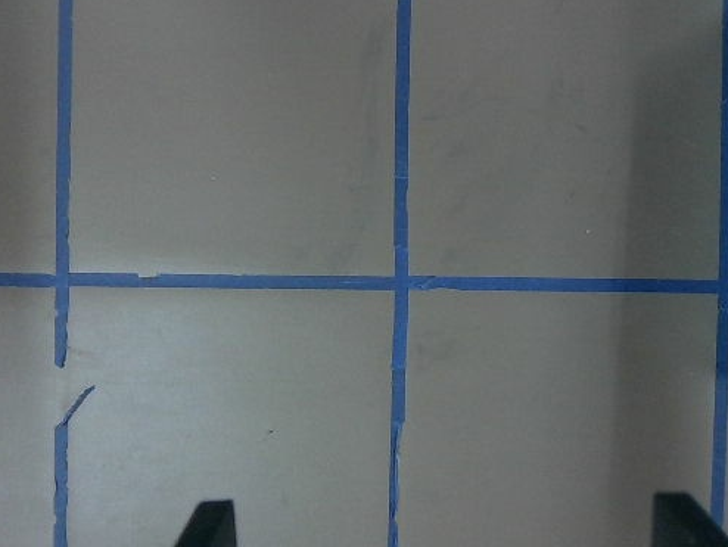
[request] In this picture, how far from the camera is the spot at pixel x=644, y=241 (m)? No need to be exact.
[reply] I'd estimate 0.50 metres.
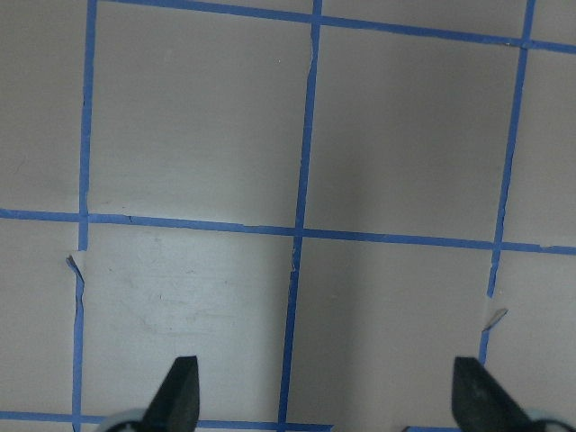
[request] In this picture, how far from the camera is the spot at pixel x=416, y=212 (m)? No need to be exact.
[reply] I'd estimate 0.50 metres.
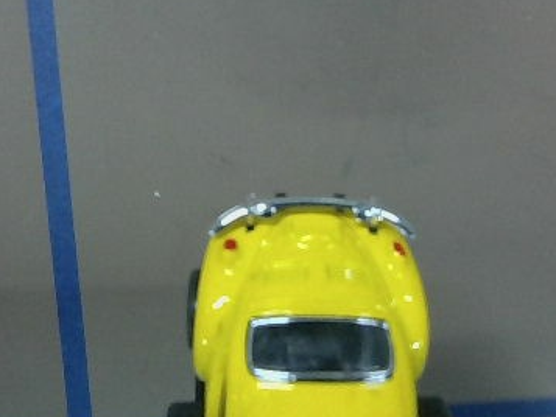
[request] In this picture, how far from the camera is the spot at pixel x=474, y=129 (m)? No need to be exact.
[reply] I'd estimate 0.29 metres.
